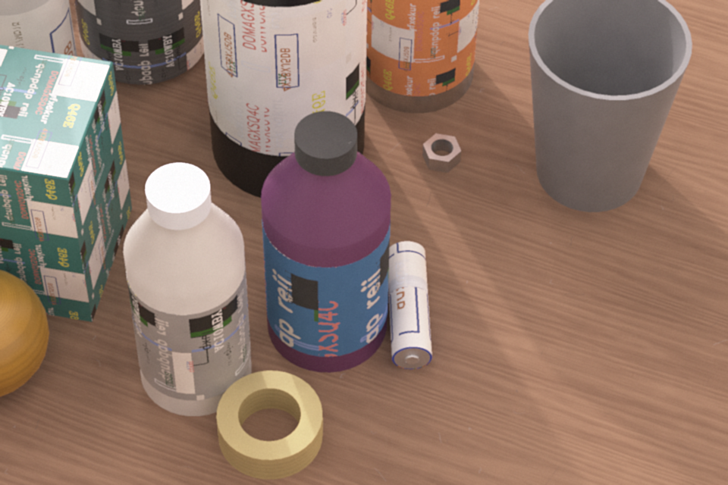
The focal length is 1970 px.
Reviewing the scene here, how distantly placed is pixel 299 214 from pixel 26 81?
0.163 meters

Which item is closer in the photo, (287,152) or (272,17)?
(272,17)

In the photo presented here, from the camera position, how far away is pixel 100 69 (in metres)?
1.004

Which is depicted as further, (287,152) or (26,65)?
(287,152)

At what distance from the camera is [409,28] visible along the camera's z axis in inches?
43.06

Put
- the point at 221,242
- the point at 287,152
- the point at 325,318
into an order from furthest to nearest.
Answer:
1. the point at 287,152
2. the point at 325,318
3. the point at 221,242

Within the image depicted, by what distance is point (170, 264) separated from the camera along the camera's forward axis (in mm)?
930

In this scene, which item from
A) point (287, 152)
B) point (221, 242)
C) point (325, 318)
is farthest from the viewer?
point (287, 152)

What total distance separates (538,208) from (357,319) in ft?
0.508

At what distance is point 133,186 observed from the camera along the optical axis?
111.3 centimetres

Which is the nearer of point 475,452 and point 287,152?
point 475,452

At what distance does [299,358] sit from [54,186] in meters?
0.162

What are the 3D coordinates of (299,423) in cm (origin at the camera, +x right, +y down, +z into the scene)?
(-3.2, 9.2, 99.5)

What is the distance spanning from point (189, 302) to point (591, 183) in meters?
0.258

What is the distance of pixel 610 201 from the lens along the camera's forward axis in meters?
1.098

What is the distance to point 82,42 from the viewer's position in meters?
1.157

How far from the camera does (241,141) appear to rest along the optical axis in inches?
42.41

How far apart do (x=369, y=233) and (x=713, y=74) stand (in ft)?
1.022

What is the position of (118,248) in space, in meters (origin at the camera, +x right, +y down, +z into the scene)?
(-0.135, 0.004, 1.086)

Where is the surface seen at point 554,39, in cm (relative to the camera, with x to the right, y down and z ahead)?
(10.4, -11.1, 107.6)

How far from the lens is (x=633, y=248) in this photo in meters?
1.090

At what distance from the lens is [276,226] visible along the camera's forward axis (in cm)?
95.8

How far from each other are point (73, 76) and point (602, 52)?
0.297m
